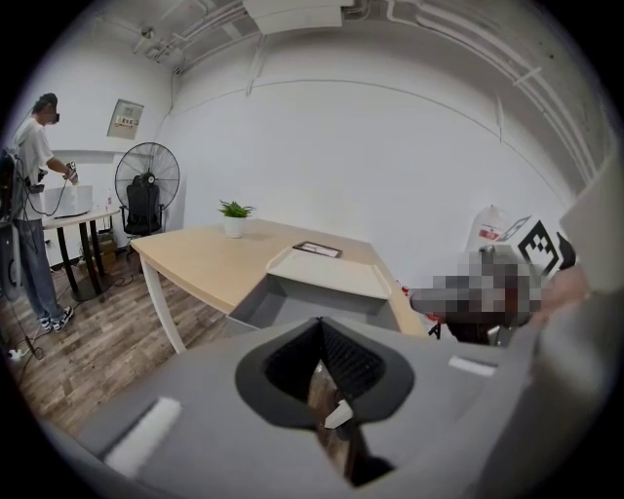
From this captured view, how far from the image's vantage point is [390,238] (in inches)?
42.85

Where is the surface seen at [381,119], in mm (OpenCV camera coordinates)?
(528, -1014, 872)

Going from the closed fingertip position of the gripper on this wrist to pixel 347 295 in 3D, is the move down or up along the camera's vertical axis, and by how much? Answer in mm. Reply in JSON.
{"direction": "down", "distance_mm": 38}

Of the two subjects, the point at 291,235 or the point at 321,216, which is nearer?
the point at 291,235

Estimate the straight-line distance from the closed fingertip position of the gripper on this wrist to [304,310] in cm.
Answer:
17.6

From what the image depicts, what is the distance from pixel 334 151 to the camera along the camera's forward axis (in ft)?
3.346

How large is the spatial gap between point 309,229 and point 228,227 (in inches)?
27.70

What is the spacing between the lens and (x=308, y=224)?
1.210m

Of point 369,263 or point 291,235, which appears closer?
point 369,263

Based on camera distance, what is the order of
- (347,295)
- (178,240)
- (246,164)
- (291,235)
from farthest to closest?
(246,164) → (291,235) → (178,240) → (347,295)

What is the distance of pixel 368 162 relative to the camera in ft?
3.242

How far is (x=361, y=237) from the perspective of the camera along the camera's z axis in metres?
1.140

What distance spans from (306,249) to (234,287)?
36.8 centimetres

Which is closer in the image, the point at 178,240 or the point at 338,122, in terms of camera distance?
the point at 178,240

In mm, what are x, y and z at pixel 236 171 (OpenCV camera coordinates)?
(-765, -758, 1245)

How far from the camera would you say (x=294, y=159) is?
1102 mm

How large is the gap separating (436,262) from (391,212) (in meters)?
0.597

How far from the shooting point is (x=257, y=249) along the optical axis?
1.809 feet

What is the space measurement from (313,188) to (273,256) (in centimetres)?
80.8

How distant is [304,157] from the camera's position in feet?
3.549

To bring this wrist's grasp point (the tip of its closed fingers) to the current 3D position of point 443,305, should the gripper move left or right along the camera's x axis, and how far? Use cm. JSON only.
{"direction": "right", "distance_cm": 13.9}

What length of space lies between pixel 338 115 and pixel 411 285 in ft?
5.110

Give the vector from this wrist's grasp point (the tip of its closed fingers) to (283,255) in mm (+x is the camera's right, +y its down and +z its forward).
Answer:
(-79, -36, 221)

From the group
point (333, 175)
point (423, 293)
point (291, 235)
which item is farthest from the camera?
point (333, 175)

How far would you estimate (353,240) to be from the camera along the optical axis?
3.699ft

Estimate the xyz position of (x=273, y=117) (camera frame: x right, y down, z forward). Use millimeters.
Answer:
(-371, -1188, 1044)

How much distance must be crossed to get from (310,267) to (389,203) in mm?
1002
